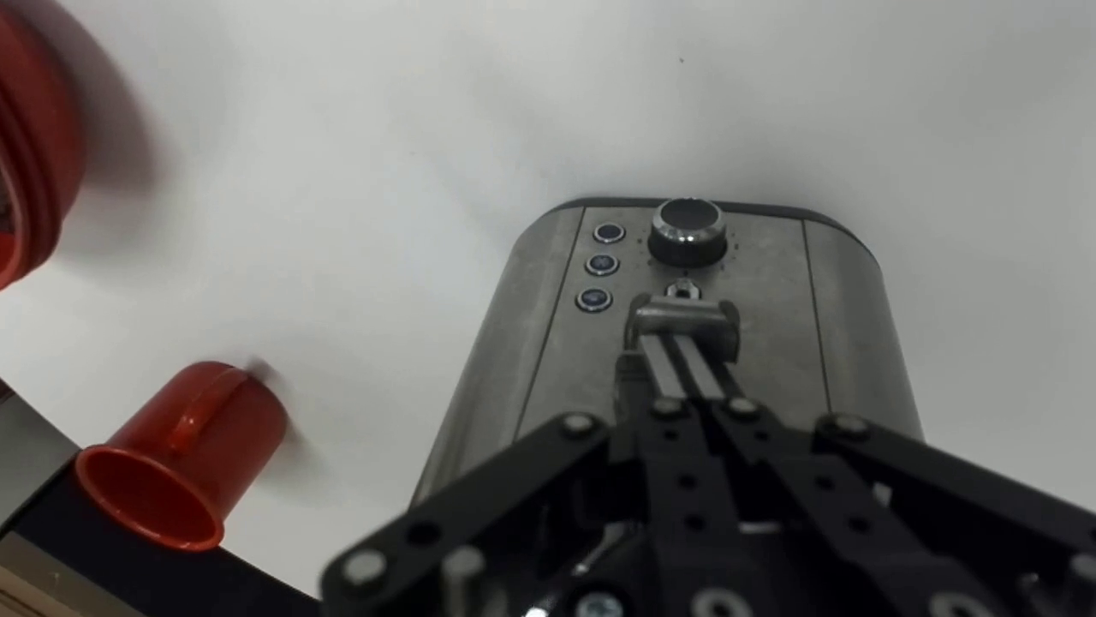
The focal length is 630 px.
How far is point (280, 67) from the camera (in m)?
0.280
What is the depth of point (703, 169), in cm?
26.0
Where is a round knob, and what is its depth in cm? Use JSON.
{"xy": [687, 242], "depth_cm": 22.0}
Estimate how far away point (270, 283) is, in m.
0.362
